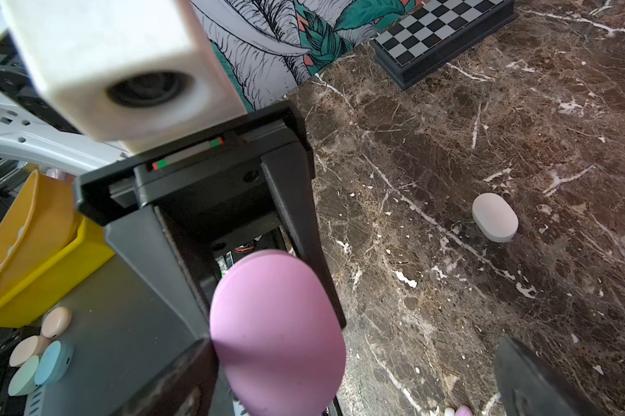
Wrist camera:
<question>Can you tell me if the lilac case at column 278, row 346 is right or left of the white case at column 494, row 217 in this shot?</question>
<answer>left</answer>
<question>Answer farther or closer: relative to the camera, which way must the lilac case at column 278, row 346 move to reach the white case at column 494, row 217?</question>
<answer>farther</answer>
